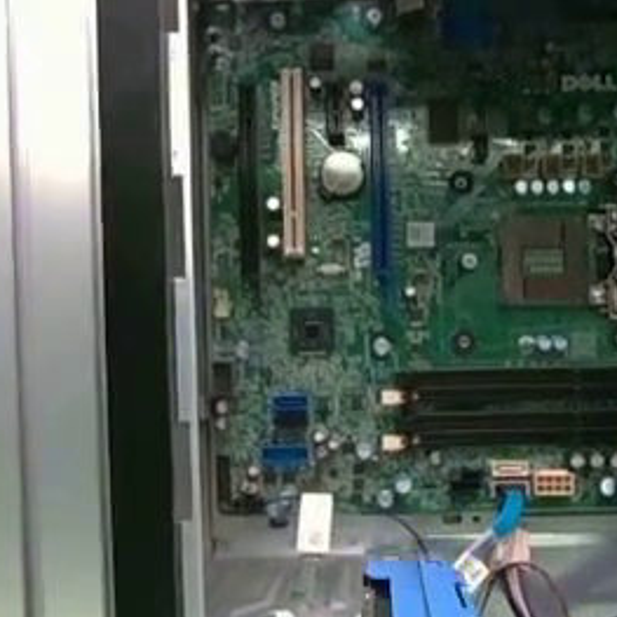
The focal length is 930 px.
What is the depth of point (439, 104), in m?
0.44
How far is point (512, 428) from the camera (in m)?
0.44
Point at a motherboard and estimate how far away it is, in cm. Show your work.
Location: (482, 249)
Edge pixels: (475, 38), (475, 510)
Size in pixels = 510 - 38 = 472 px
Actual size ≈ 22.3 cm
Distance = focal length · actual size / size in pixels = 930 · 22.3 / 472 = 43.9 cm
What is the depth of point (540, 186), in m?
0.43
